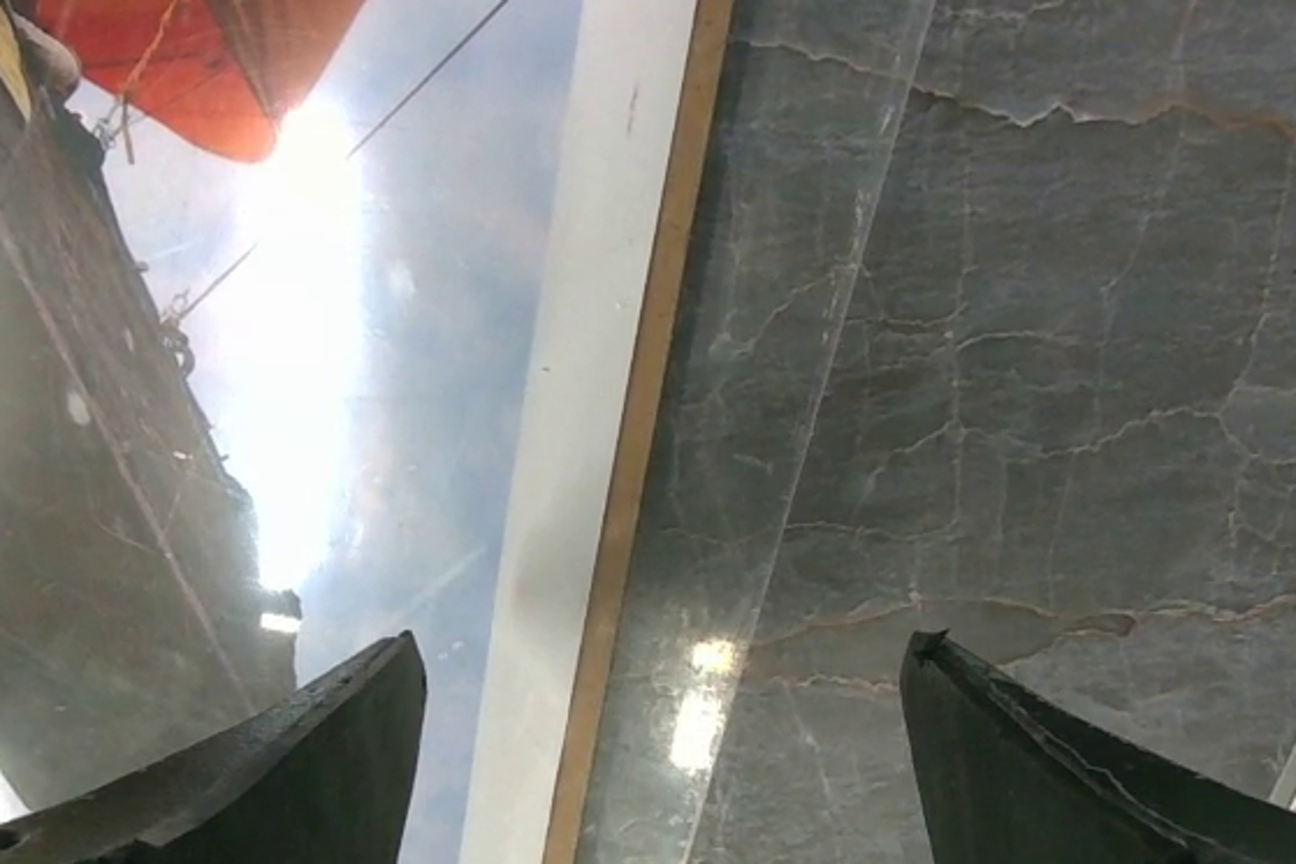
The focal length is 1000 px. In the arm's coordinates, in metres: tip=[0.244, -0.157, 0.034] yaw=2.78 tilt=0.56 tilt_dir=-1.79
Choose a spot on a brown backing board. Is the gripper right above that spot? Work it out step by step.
Brown backing board: at (701, 100)
Going straight down, the gripper lands at: (676, 589)
Gap right in the image ≈ 0.004 m
Gap up in the image ≈ 0.078 m
Image right, in the arm's axes = (cos(yaw), sin(yaw)) = (cos(2.78), sin(2.78)) = (-0.935, 0.354)
Image up, in the arm's axes = (-sin(yaw), cos(yaw)) = (-0.354, -0.935)
Move = gap right × image right + gap up × image up = 0.004 × (-0.935, 0.354) + 0.078 × (-0.354, -0.935) = (-0.031, -0.072) m
Target = tip + move = (0.244, -0.157) + (-0.031, -0.072) = (0.213, -0.229) m
Length of the move = √((-0.031)² + (-0.072)²) = 0.078 m
Lined up (within 0.02 m)? 0.078 ≥ 0.02, so no
